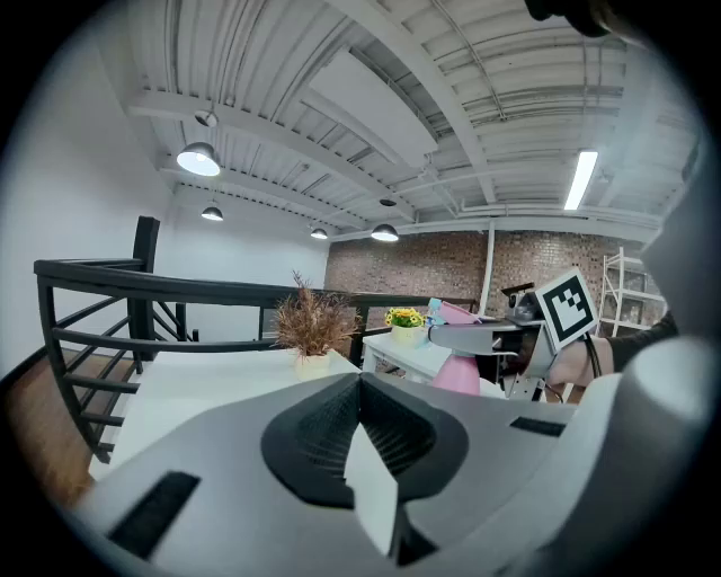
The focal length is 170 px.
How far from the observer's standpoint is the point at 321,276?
22.766 ft

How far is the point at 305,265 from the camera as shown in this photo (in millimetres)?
6319

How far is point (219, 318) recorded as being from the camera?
4.104 metres

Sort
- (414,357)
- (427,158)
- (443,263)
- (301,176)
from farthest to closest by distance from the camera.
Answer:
(443,263) > (301,176) > (427,158) > (414,357)

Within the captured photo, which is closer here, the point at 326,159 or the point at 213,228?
the point at 326,159

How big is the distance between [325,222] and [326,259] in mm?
1526

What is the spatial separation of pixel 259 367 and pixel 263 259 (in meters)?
5.510

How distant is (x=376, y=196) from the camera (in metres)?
3.794

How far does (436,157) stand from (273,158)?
130.88 inches

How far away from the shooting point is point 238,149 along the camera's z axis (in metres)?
2.408

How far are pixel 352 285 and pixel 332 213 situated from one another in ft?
8.992

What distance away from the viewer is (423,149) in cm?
209.9

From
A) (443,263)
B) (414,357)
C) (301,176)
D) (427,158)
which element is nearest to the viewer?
(414,357)

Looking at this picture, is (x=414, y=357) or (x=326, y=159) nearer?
(x=414, y=357)

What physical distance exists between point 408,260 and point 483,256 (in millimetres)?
2254

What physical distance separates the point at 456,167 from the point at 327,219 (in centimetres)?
460.4

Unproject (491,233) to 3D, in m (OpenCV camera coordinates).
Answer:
(3.430, -1.445, 3.722)

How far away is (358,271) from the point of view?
21.055 feet

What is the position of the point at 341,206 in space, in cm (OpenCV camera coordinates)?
(-64.7, -271.8, 529.5)

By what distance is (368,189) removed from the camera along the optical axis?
11.576ft

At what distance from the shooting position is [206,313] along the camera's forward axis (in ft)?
12.637

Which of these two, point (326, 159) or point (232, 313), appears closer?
point (326, 159)

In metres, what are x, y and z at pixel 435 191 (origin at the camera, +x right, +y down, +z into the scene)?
(1.623, -2.146, 3.260)
